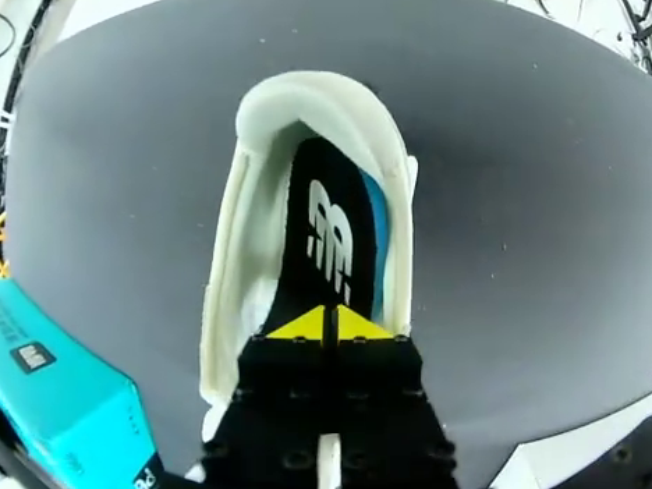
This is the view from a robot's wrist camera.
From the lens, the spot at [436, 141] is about 17 centimeters away.
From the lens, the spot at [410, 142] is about 18 centimeters away.
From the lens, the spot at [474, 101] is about 17 centimeters away.
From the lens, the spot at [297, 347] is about 8 centimeters away.
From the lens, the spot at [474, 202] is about 18 centimeters away.
